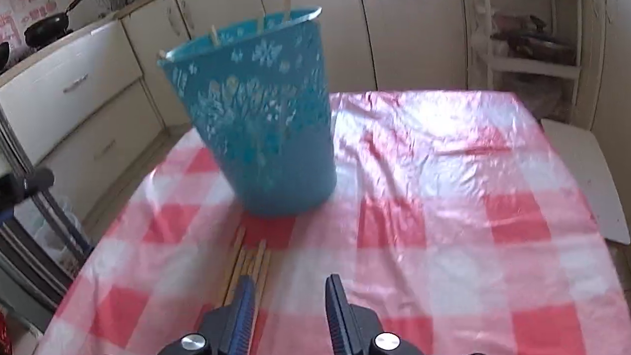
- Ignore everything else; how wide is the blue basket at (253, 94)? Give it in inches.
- 4.1 in
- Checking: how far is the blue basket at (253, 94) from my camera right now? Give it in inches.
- 7.3 in
